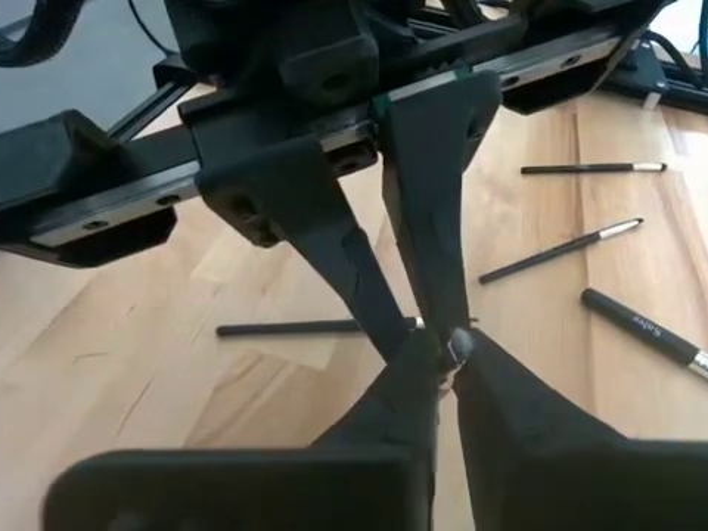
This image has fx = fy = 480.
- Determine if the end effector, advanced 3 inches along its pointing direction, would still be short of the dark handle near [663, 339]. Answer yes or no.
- yes
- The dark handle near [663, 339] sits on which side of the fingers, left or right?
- right
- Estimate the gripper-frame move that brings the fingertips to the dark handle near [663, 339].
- 5.6 inches right, 3.2 inches down, 5.9 inches forward
